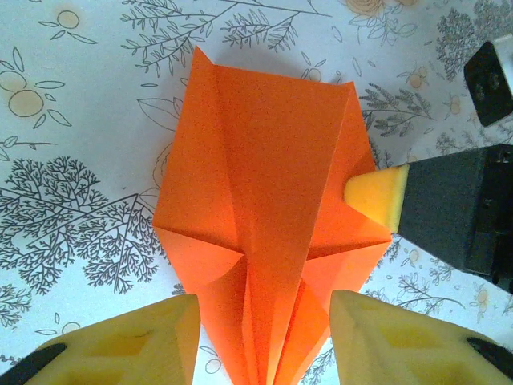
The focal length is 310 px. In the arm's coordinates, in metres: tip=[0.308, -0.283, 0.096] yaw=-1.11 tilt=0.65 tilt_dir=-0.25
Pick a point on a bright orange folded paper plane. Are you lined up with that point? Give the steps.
Bright orange folded paper plane: pixel (264, 185)
Where the gripper would land if it went straight down: (207, 268)
Offset right in the image ≈ 0.025 m
Offset up in the image ≈ 0.039 m
Image right, in the arm's axes = (cos(yaw), sin(yaw)) = (cos(-1.11), sin(-1.11)) = (0.445, -0.896)
Image up, in the arm's axes = (-sin(yaw), cos(yaw)) = (0.896, 0.445)
Move = offset right × image right + offset up × image up = 0.025 × (0.445, -0.896) + 0.039 × (0.896, 0.445) = (0.046, -0.005) m
Target = tip + move = (0.308, -0.283) + (0.046, -0.005) = (0.354, -0.288) m
Distance to move = √(0.046² + (-0.005)²) = 0.046 m
Lined up (within 0.02 m)? 0.046 ≥ 0.02, so no
